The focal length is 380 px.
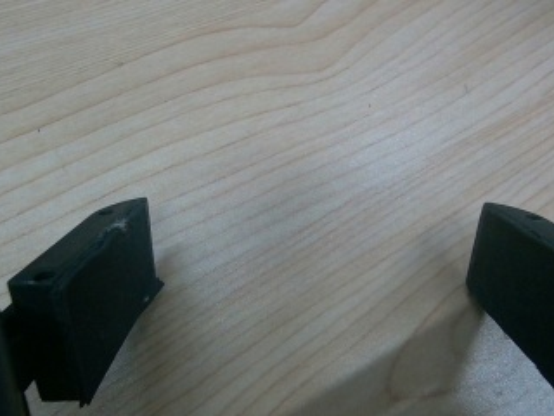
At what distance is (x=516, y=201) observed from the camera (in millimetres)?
121

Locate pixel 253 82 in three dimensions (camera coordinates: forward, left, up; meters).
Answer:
(0.138, 0.009, 0.046)

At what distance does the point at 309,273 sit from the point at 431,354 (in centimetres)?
4.0

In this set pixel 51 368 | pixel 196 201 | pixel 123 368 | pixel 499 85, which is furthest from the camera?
pixel 499 85

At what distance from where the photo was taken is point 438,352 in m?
0.102

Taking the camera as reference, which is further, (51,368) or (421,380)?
(421,380)

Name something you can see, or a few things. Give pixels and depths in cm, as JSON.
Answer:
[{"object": "counter", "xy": [274, 130], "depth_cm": 13.0}]

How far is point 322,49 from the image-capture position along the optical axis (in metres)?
0.146

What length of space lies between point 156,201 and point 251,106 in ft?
0.156

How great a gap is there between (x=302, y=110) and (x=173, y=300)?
7.7cm

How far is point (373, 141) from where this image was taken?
0.129 meters

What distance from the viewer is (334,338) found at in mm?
103

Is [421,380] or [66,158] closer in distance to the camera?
[421,380]

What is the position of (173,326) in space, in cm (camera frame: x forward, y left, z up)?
(10.4, 2.9, -3.3)

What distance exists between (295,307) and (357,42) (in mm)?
107

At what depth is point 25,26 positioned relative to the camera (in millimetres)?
147

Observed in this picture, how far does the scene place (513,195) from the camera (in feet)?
0.398

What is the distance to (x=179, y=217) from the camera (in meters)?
0.117
